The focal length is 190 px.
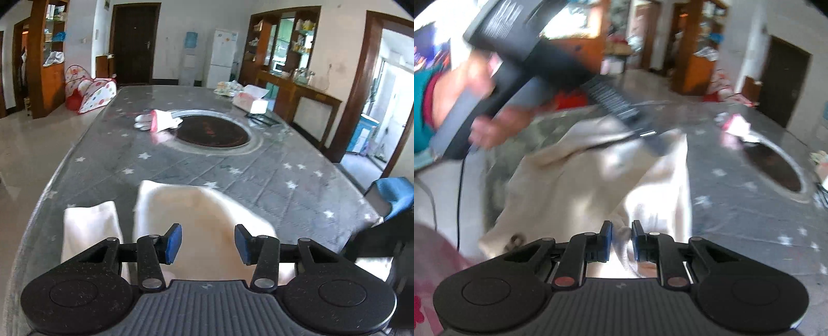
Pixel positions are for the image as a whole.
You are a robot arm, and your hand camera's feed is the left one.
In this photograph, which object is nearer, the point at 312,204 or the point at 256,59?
the point at 312,204

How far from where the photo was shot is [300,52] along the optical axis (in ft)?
7.650

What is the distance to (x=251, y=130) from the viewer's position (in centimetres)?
56.9

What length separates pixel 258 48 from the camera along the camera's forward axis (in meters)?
3.332

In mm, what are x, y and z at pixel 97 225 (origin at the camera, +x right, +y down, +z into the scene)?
(-145, 57, 217)

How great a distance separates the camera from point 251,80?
3.732 metres

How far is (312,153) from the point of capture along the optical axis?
521 mm

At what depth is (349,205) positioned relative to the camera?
341 mm

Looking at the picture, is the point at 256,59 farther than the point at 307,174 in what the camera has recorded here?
Yes

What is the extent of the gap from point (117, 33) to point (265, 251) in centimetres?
484.9

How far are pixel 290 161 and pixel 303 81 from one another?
214.0 cm

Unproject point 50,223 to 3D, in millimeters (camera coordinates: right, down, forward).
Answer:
(-233, 63, 206)

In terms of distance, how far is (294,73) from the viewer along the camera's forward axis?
6.110 ft

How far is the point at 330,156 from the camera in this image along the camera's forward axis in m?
2.062

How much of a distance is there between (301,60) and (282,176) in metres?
3.181

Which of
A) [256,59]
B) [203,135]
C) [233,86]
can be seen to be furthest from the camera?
[256,59]

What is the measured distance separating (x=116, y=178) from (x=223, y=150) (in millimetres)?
244
